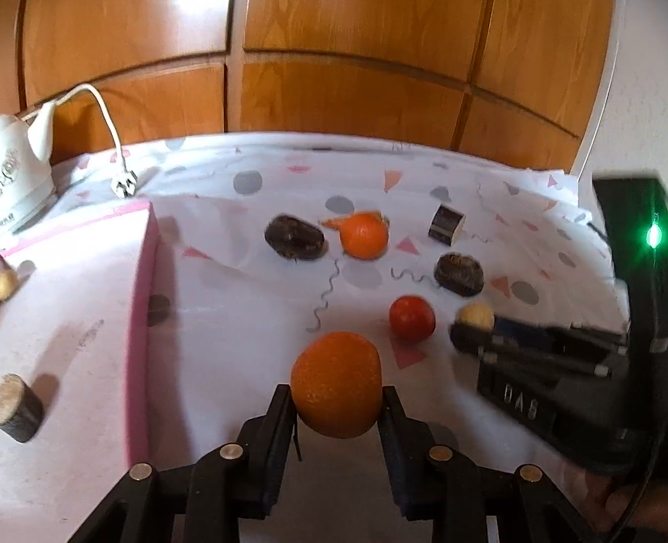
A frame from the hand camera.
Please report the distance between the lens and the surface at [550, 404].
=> 3.1 inches
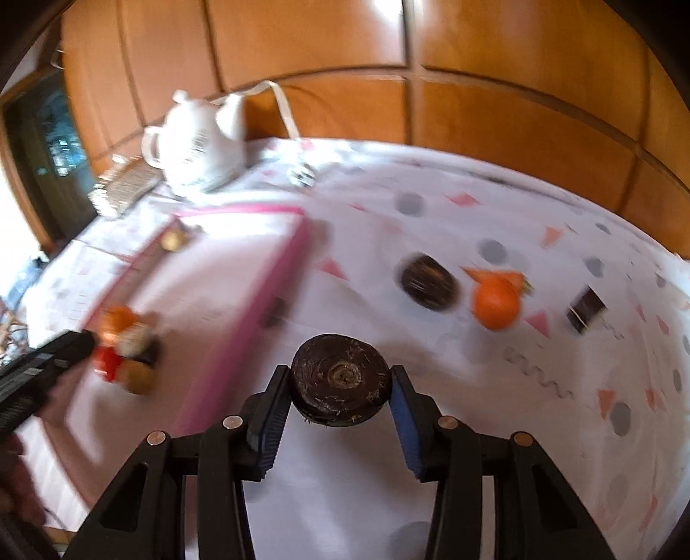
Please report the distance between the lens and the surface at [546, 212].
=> 10.3 inches
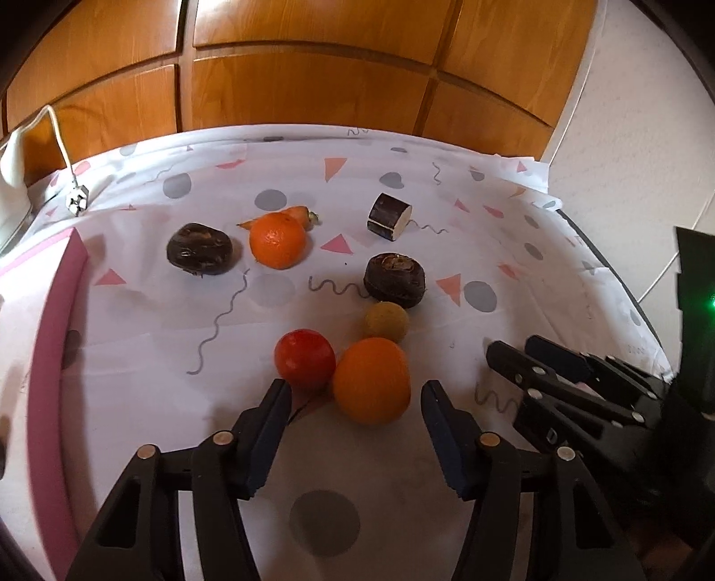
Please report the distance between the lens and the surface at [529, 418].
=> 3.4 inches
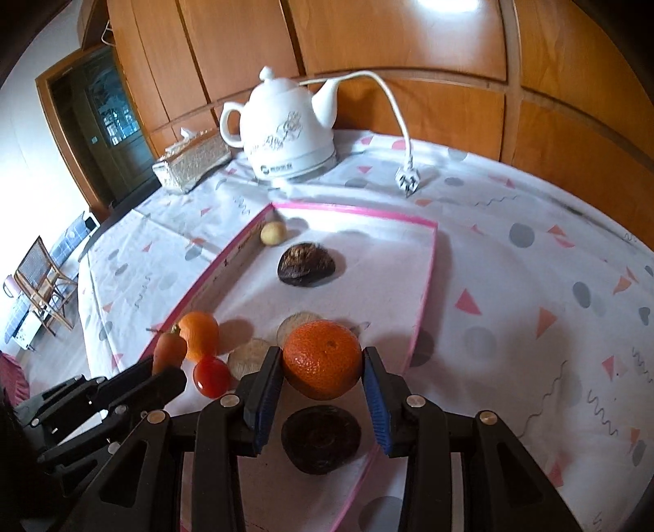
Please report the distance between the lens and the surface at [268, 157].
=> 13.4 inches
